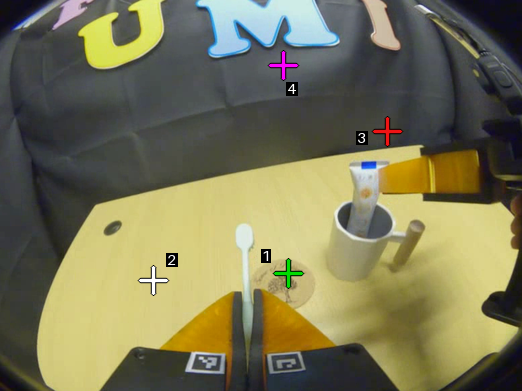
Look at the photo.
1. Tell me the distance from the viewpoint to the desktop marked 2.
30.3 centimetres, roughly.
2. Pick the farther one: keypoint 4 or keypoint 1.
Keypoint 4 is farther.
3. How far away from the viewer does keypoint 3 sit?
70.3 centimetres or so.
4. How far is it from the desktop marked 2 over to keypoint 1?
I get 22.3 centimetres.
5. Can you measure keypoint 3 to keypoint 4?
I get 47.7 centimetres.
